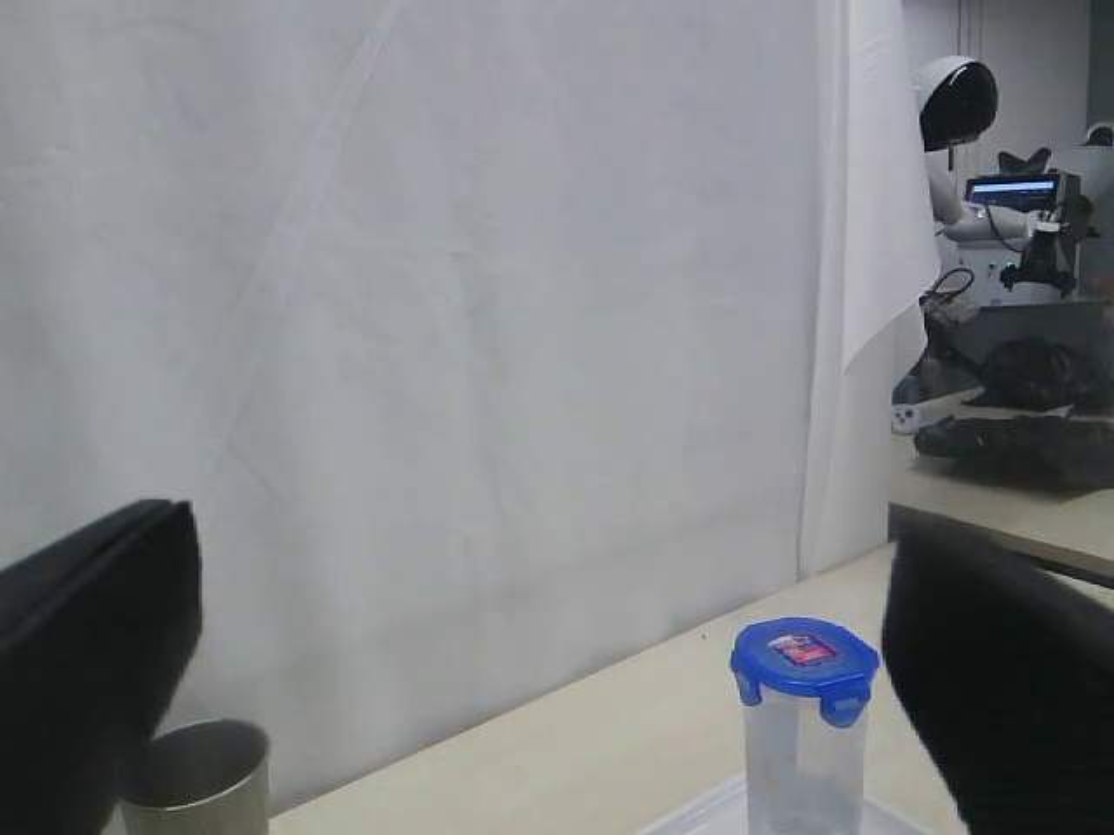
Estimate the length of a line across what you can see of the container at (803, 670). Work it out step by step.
Actual size ≈ 7.3 cm
Edge pixels: (745, 726), (865, 726)
Size in pixels = 865 - 745 = 120 px
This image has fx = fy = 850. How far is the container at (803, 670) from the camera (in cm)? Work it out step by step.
Depth = focal length · actual size / size in pixels = 850 · 7.3 / 120 = 51.7 cm
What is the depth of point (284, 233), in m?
0.658
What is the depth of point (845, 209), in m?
1.009
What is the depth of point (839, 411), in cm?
104.8
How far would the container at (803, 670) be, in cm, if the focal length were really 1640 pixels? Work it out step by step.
Depth = focal length · actual size / size in pixels = 1640 · 7.3 / 120 = 99.8 cm
